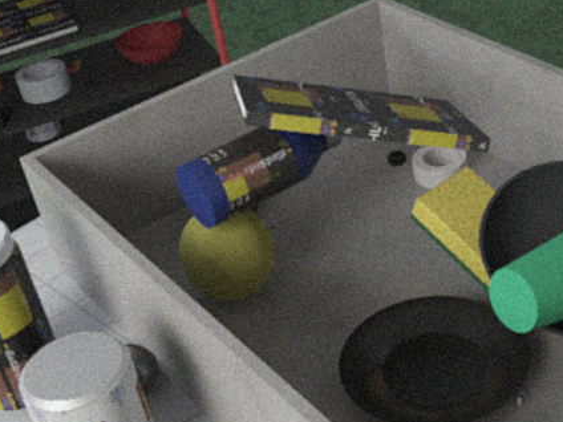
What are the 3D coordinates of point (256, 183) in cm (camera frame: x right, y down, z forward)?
(-1.9, -2.1, 83.9)

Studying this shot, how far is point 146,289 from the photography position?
77.9 cm

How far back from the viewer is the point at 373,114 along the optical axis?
0.858m

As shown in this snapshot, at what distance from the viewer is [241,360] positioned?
66.8cm

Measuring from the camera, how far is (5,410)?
0.837m

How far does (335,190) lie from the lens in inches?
40.05

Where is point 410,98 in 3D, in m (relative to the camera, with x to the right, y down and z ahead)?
(0.115, -0.100, 0.943)

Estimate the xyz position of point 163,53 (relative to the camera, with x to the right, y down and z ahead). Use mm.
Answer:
(-246, -330, 2253)

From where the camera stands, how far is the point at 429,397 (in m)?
0.769

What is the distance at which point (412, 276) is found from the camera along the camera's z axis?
2.925 feet

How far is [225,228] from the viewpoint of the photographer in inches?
33.85

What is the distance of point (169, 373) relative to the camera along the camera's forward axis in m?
0.836

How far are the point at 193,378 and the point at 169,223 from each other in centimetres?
26.3
